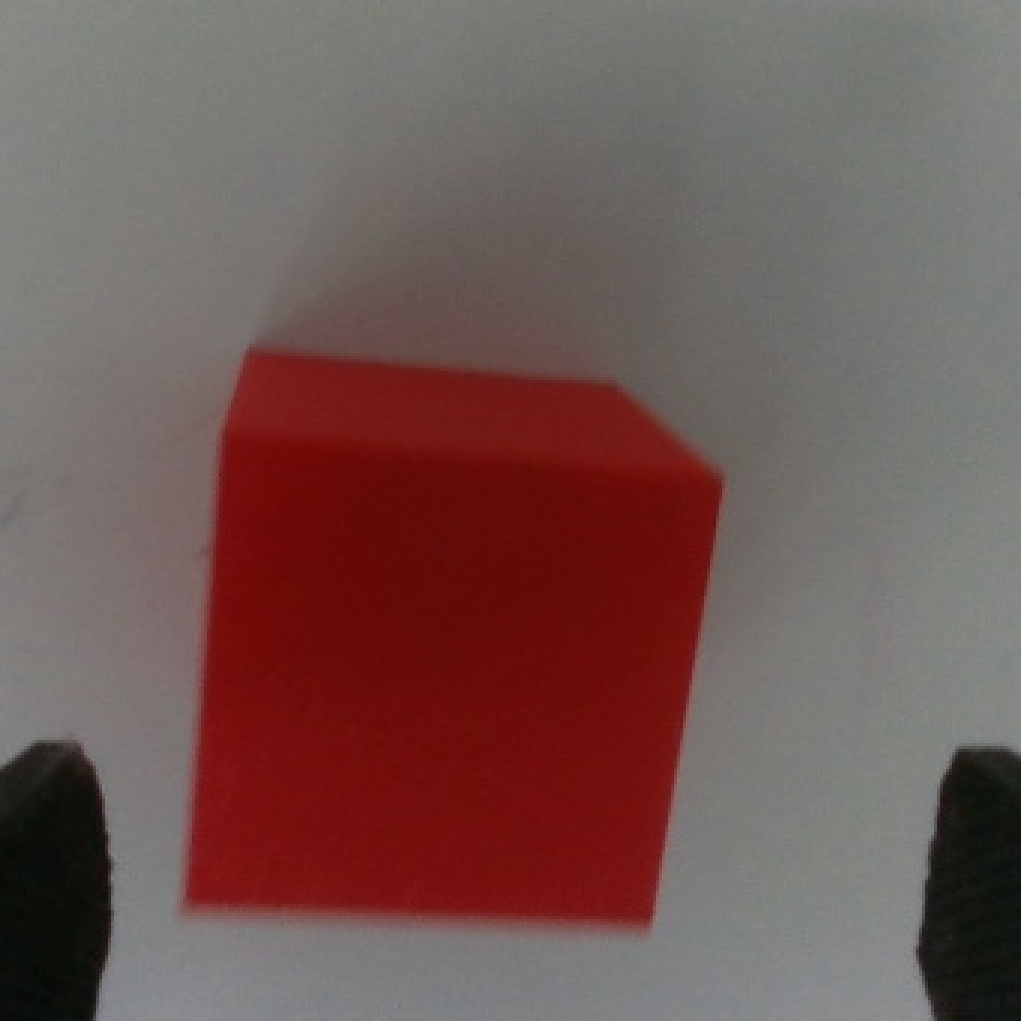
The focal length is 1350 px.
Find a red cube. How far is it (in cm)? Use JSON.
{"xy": [465, 513], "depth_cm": 12.9}
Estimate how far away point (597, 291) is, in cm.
17.1
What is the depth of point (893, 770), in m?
0.191
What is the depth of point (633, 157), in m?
0.167
